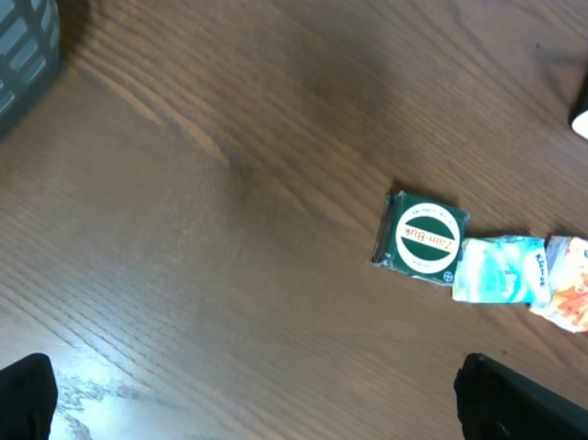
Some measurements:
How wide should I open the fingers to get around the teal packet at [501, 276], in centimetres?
8 centimetres wide.
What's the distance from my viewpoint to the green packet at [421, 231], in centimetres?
It's about 33 centimetres away.
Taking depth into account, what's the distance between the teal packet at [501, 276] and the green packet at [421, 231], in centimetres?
Around 7 centimetres.
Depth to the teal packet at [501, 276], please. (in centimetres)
Depth: 33 centimetres.
